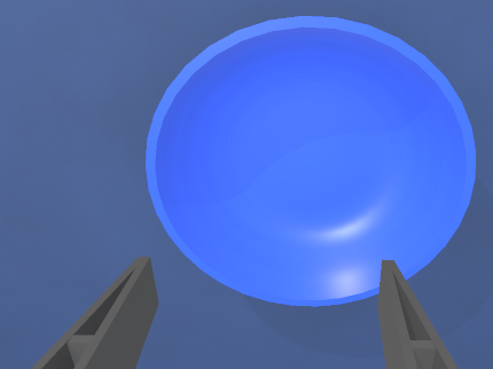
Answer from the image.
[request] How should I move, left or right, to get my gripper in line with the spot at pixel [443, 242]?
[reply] Relative to my fingers, the spot at pixel [443, 242] is on my right.
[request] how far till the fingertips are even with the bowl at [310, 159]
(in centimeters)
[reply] Ignoring sideways offset, the bowl at [310, 159] is ahead of the fingertips along the approach axis by 7.2 cm.
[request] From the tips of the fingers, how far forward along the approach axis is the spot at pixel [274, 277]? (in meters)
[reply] The fingertips would come level with the spot at pixel [274, 277] after a forward move of 0.059 m.
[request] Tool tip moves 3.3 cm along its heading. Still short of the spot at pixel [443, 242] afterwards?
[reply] yes
